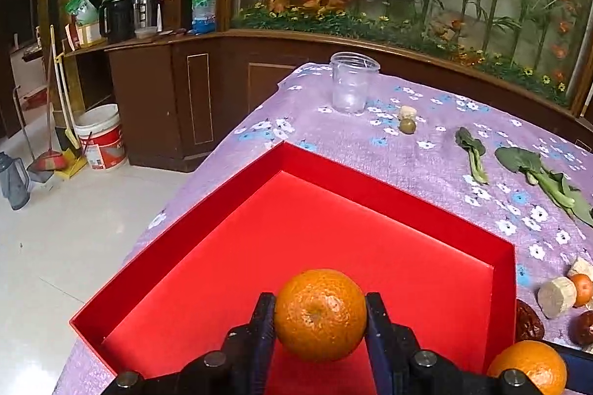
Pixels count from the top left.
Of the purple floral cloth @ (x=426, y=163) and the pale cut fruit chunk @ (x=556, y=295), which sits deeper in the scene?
purple floral cloth
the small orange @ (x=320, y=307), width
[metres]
0.033
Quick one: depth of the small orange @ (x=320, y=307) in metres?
0.100
